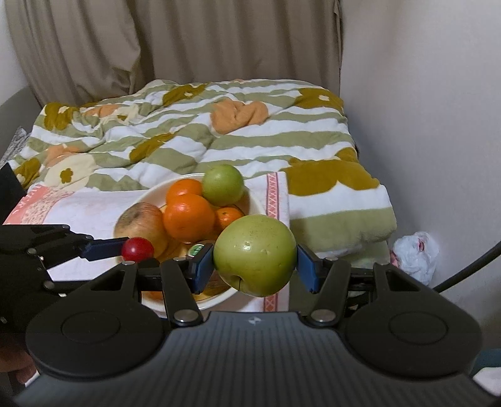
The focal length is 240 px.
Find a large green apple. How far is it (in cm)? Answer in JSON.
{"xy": [254, 252], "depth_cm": 11.9}
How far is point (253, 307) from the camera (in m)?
0.231
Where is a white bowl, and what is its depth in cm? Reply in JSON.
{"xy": [249, 204], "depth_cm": 30.2}
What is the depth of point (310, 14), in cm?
97.0
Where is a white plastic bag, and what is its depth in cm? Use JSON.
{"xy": [415, 253], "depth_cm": 51.2}
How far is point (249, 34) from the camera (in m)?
1.086
